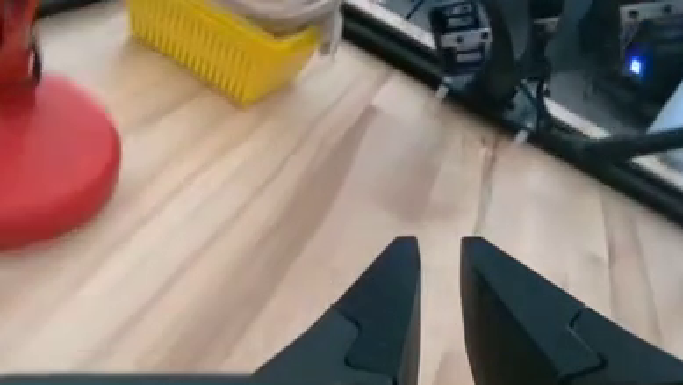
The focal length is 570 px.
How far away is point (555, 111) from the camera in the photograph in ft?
2.55

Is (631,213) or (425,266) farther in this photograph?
(631,213)

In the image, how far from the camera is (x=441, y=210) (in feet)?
1.59

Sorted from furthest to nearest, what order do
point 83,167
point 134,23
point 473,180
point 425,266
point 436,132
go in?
point 436,132 → point 473,180 → point 134,23 → point 425,266 → point 83,167

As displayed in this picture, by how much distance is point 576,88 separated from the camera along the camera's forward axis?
3.75 m

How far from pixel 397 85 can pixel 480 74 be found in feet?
0.73

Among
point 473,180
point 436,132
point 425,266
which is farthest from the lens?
point 436,132

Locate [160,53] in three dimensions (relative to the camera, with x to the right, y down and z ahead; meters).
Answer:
(-0.154, -0.120, 0.498)

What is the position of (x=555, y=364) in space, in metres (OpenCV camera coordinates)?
(0.023, 0.019, 0.061)

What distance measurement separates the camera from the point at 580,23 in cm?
34.2

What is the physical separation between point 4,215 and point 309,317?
167 mm

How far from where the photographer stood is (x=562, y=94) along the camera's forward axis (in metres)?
3.56

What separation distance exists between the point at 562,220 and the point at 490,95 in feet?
0.60

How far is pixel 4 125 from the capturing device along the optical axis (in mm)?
329

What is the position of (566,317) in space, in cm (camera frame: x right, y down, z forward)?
(2.9, 1.6, 7.1)

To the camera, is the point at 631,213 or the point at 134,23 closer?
the point at 134,23

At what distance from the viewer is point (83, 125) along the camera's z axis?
1.168ft

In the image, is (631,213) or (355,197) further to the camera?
(631,213)

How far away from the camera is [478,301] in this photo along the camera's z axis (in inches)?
3.58

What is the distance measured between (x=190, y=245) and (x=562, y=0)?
292mm

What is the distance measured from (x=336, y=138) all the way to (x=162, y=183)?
174 millimetres

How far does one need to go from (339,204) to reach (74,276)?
0.19 meters

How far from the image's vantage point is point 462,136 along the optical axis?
607mm
